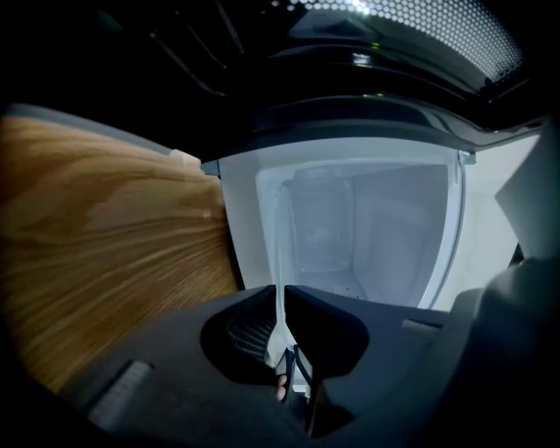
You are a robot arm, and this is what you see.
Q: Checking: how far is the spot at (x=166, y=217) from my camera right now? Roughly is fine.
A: ~6cm
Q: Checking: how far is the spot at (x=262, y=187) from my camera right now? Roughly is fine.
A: ~10cm
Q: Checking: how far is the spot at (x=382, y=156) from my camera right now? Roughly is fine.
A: ~7cm
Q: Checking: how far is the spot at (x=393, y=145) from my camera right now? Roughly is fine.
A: ~7cm
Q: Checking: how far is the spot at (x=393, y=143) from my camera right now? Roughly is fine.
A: ~7cm
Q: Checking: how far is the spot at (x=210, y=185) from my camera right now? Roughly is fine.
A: ~10cm
